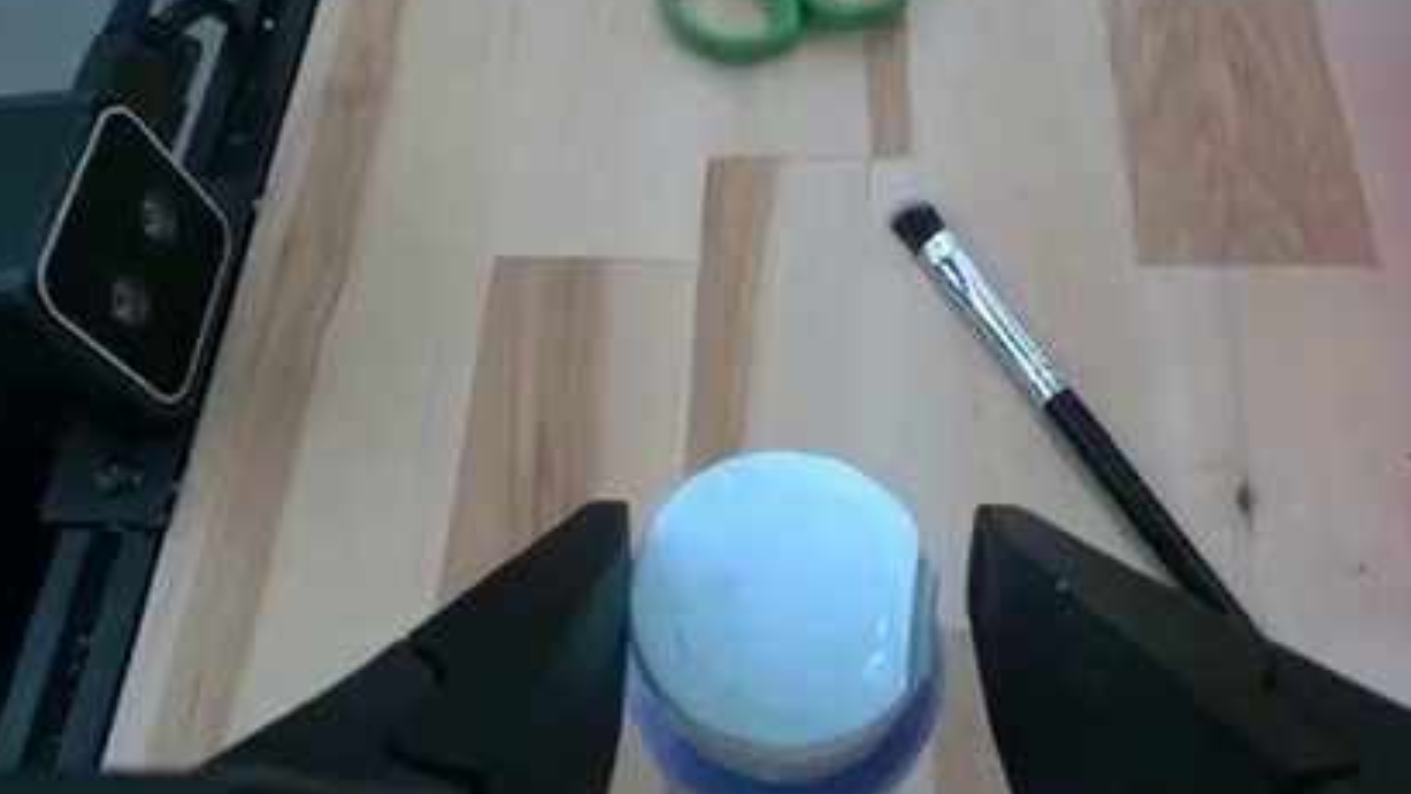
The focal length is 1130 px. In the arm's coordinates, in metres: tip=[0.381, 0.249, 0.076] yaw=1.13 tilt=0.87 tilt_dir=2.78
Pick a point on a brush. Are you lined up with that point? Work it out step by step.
Brush: pixel (1050, 398)
Going straight down, the gripper lands at: (807, 556)
Offset right in the picture: about 0.046 m
Offset up in the picture: about 0.057 m
Picture right, in the arm's axes = (cos(yaw), sin(yaw)) = (cos(1.13), sin(1.13)) = (0.427, 0.904)
Picture up, in the arm's axes = (-sin(yaw), cos(yaw)) = (-0.904, 0.427)
Move = offset right * picture right + offset up * picture up = 0.046 * (0.427, 0.904) + 0.057 * (-0.904, 0.427) = (-0.032, 0.066) m
New position = tip + move = (0.381, 0.249) + (-0.032, 0.066) = (0.349, 0.315) m
Distance to move = sqrt((-0.032)^2 + 0.066^2) = 0.073 m
Lined up (within 0.02 m)? 0.073 >= 0.02, so no
